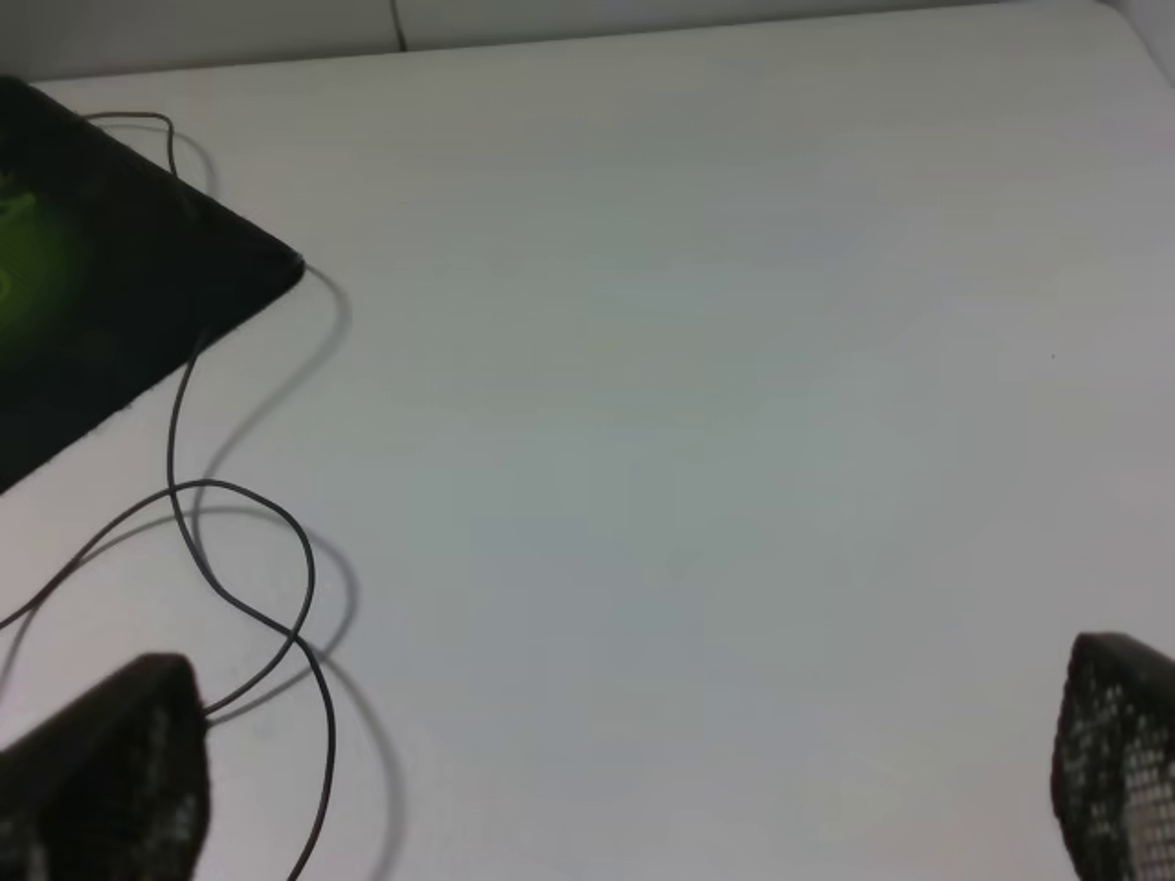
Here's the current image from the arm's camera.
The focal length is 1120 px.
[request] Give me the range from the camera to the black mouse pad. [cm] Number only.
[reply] 54.7
